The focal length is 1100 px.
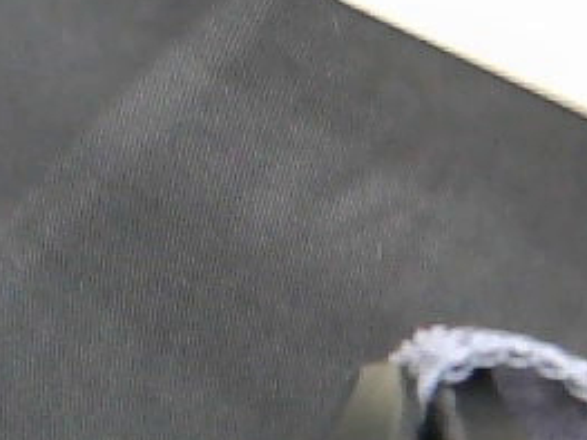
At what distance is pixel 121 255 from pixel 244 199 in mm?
78

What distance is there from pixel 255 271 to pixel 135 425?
105 millimetres

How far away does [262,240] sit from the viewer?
0.649 metres

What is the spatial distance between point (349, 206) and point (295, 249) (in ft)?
0.130

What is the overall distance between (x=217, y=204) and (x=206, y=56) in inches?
4.33

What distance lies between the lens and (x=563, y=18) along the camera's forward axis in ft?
1.846

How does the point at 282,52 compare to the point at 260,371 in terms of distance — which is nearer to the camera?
the point at 260,371

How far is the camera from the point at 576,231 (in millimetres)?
602

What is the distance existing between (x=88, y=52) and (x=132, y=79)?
0.042 m

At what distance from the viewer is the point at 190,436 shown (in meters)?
0.607

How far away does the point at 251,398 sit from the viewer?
0.607m

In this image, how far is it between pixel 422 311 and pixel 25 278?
0.238m

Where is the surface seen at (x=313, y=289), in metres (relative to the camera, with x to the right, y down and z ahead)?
(0.012, 0.039, 0.627)

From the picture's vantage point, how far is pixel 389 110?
668mm

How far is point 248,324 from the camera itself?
0.627 m

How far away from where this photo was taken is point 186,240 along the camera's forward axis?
66.1 centimetres

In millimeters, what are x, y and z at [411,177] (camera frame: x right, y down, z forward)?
(69, -25, 643)

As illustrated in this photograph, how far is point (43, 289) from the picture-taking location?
66.9cm

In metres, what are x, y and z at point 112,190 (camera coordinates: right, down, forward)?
(-0.109, -0.018, 0.688)
